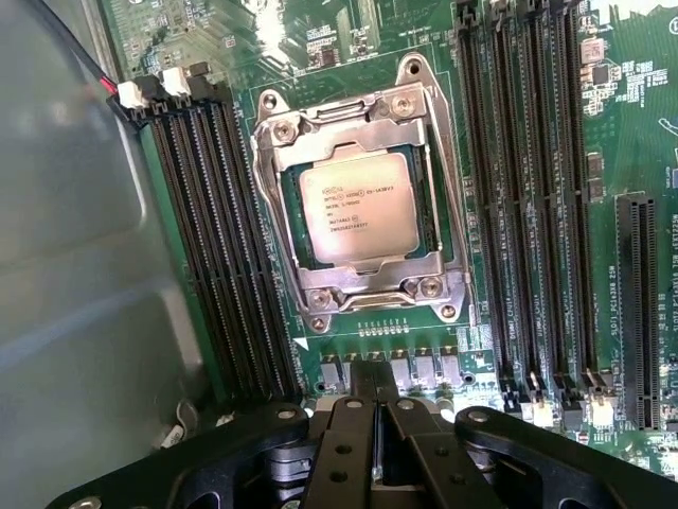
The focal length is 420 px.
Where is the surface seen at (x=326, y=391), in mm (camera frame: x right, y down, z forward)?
(-5, 62, 195)

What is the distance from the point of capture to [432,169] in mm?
155

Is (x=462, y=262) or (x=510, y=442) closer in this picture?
(x=510, y=442)

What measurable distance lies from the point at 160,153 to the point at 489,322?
0.155 meters

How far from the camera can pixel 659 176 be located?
5.64 inches

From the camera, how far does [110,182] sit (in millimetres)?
166

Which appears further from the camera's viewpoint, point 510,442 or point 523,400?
point 523,400

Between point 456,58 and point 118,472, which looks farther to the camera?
point 456,58

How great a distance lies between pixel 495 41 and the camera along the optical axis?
139 millimetres

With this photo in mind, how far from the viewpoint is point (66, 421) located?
0.452ft

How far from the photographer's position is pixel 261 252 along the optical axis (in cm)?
17.9

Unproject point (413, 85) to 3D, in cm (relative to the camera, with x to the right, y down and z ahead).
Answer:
(2.7, -6.2, 14.8)

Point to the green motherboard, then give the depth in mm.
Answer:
[626, 118], 141 mm

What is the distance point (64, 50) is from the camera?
6.00 inches

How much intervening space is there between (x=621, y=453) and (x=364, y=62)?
190 millimetres

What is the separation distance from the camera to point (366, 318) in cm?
18.0

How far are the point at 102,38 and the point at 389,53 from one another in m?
0.118

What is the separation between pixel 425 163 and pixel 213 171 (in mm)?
88
